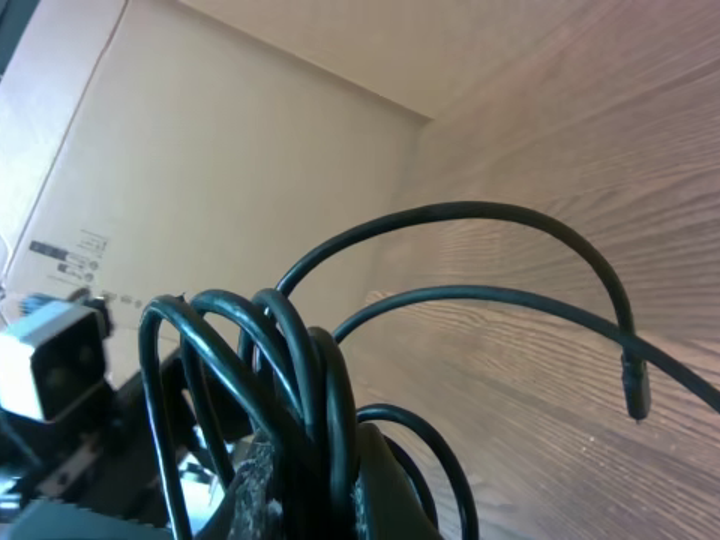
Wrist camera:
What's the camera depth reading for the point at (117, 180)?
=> Looks like 925 millimetres.
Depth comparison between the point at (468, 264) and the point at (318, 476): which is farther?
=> It would be the point at (468, 264).
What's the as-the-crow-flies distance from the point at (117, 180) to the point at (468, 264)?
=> Around 695 millimetres.
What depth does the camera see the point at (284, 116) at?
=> 1009 millimetres.
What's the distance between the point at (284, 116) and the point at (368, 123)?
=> They're about 181 millimetres apart.
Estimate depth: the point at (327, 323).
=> That's 1021 millimetres.
